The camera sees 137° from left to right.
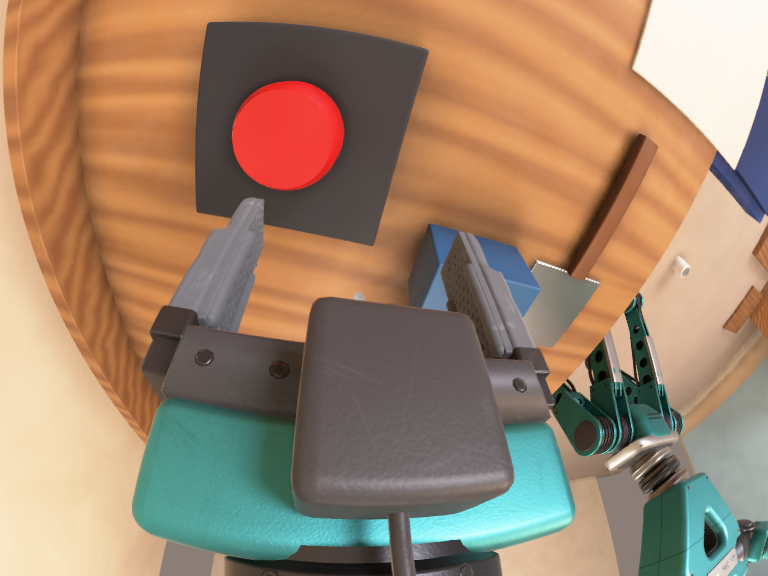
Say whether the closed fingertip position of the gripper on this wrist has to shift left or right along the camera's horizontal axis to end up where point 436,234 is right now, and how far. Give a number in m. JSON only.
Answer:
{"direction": "right", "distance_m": 0.055}

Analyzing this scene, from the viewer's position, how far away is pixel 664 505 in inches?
12.95

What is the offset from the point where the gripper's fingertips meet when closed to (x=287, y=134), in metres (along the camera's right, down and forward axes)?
(-0.041, -0.061, 0.003)

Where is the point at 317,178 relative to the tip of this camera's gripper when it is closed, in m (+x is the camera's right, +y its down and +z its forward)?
(-0.027, -0.040, 0.025)

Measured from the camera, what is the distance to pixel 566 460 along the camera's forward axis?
8.871 ft

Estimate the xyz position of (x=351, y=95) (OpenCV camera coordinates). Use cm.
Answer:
(-1.9, -11.3, 16.5)

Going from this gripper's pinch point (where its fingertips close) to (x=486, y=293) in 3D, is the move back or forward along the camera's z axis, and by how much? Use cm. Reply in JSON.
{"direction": "back", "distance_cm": 3.4}

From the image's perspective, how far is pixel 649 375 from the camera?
0.613m

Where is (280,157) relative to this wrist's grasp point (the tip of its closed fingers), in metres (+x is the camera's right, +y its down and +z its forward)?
(-0.047, -0.050, 0.011)

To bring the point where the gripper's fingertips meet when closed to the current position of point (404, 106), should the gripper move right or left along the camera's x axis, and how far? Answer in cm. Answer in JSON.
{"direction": "right", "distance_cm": 2.5}

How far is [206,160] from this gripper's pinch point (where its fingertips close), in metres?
0.130

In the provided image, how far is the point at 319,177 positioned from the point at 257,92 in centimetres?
6.4

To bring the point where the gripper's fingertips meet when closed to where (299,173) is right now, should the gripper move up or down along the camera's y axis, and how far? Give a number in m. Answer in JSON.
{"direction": "up", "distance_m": 0.042}

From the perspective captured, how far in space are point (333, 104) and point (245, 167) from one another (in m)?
0.064

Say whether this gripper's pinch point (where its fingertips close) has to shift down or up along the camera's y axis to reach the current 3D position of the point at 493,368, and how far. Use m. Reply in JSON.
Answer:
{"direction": "down", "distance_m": 0.047}

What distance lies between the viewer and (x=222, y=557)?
188.6 cm

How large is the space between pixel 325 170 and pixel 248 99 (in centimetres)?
6.4

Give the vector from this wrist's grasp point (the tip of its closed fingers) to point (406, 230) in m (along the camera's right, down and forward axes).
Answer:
(0.032, -0.025, 0.121)

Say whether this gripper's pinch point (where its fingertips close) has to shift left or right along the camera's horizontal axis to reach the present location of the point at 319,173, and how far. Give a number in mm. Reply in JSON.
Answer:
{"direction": "left", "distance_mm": 25}

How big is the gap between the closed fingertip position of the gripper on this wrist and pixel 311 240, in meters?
0.139
